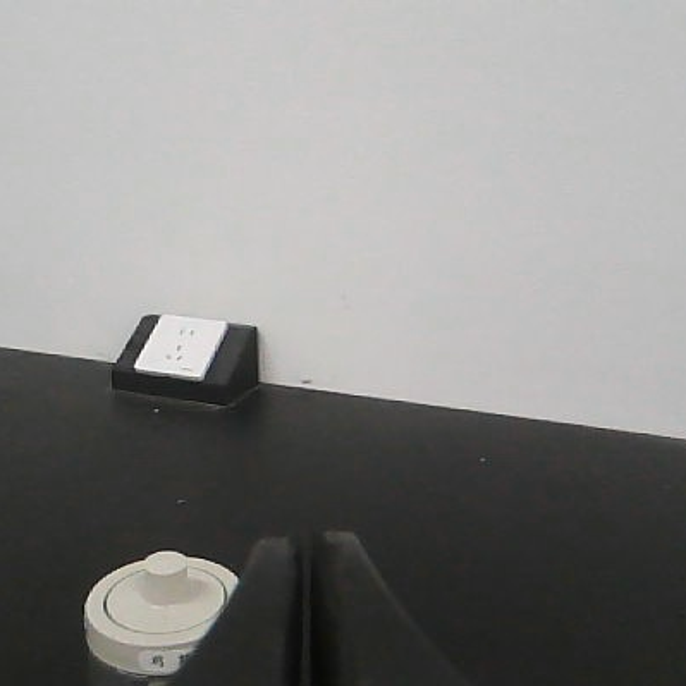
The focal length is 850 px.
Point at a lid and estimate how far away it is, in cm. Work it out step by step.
Position in the image: (155, 606)
Endpoints: (110, 666), (187, 557)
Size in the image = sqrt((187 - 110)^2 + (666 - 557)^2) = 133 px
Real size: about 6.3 cm
Distance = focal length * real size / size in the image = 850 * 6.3 / 133 = 40.3 cm
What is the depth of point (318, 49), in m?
0.861
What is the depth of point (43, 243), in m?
1.056
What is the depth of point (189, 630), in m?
0.415
